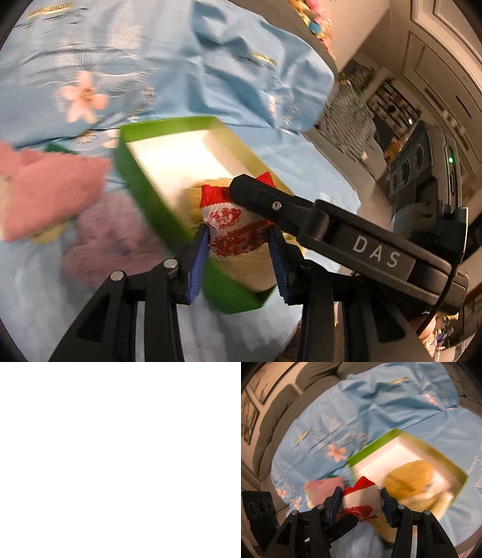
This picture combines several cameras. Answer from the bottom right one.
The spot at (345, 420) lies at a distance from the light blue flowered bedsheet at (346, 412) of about 1.3 inches.
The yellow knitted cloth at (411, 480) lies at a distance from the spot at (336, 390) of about 16.1 inches.
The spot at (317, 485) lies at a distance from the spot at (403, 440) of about 14.0 inches.
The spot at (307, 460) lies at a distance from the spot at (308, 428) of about 6.1 inches.
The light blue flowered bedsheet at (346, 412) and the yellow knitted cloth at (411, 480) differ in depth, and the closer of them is the yellow knitted cloth.
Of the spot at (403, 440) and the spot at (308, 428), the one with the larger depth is the spot at (308, 428).
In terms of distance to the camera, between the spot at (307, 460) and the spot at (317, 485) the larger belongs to the spot at (307, 460).
